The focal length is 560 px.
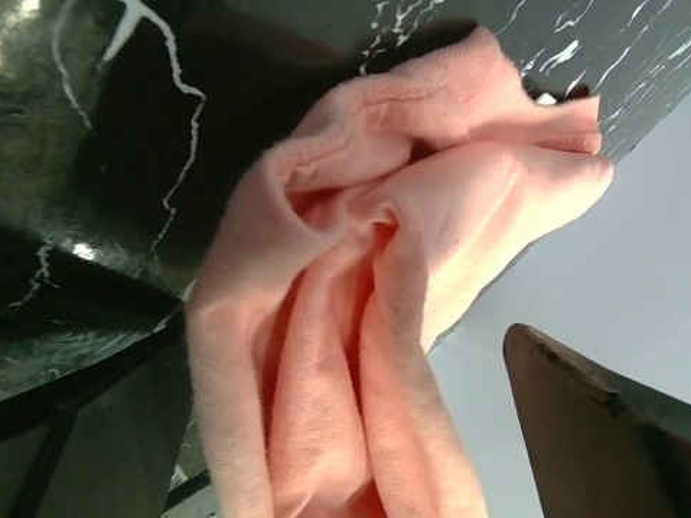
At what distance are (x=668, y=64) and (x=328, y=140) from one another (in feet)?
1.140

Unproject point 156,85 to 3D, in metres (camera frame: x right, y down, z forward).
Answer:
(-0.027, -0.025, 0.080)

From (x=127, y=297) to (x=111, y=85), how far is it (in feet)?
0.188

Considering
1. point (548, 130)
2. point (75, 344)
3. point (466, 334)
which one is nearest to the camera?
point (75, 344)

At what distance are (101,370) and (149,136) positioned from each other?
0.147 ft

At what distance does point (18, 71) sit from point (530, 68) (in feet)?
0.514

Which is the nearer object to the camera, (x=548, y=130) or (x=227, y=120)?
(x=227, y=120)

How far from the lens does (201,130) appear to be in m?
0.095

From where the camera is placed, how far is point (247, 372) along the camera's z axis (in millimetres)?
104

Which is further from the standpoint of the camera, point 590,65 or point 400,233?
point 590,65

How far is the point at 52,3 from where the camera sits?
62 millimetres

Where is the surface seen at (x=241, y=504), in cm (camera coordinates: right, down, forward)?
(-2.2, 5.2, 11.8)

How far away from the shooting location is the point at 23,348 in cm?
10.8

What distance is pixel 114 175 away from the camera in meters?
0.089

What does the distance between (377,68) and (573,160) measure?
12.4 centimetres

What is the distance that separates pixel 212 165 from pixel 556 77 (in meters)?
0.154

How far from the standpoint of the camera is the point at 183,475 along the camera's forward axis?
30.5cm

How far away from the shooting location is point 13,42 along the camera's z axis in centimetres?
6.2

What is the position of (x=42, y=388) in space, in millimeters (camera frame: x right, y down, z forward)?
(-50, 22, 94)

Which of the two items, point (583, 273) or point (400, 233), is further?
point (583, 273)

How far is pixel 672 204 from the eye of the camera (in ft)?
2.035

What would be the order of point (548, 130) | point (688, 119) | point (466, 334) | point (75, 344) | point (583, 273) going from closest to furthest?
point (75, 344) < point (548, 130) < point (688, 119) < point (583, 273) < point (466, 334)

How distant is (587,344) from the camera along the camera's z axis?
27.47 inches
